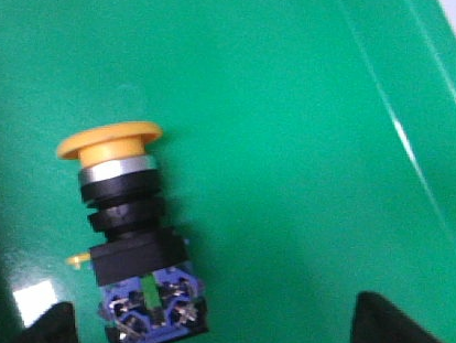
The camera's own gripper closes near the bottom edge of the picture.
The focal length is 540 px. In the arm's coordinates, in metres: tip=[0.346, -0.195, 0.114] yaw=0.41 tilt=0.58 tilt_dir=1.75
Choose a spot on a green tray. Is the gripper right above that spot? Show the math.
Green tray: pixel (304, 105)
Going straight down, the gripper lands at: (193, 325)
Gap right in the image ≈ 0.054 m
Gap up in the image ≈ 0.095 m
Image right, in the arm's axes = (cos(yaw), sin(yaw)) = (cos(0.41), sin(0.41)) = (0.917, 0.399)
Image up, in the arm's axes = (-sin(yaw), cos(yaw)) = (-0.399, 0.917)
Move = gap right · image right + gap up · image up = 0.054 · (0.917, 0.399) + 0.095 · (-0.399, 0.917) = (0.012, 0.109) m
New position = tip + move = (0.346, -0.195) + (0.012, 0.109) = (0.358, -0.086) m
Distance to move = √(0.012² + 0.109²) = 0.110 m
Lined up (within 0.02 m)? 0.110 ≥ 0.02, so no
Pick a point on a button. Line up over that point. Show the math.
Button: pixel (133, 259)
Going straight down, the gripper lands at: (193, 325)
Gap right in the image ≈ -0.021 m
Gap up in the image ≈ 0.024 m
Image right, in the arm's axes = (cos(yaw), sin(yaw)) = (cos(0.41), sin(0.41)) = (0.917, 0.399)
Image up, in the arm's axes = (-sin(yaw), cos(yaw)) = (-0.399, 0.917)
Move = gap right · image right + gap up · image up = -0.021 · (0.917, 0.399) + 0.024 · (-0.399, 0.917) = (-0.029, 0.014) m
New position = tip + move = (0.346, -0.195) + (-0.029, 0.014) = (0.317, -0.181) m
Distance to move = √((-0.029)² + 0.014²) = 0.032 m
Lined up to begin with (within 0.02 m)? 0.032 ≥ 0.02, so no
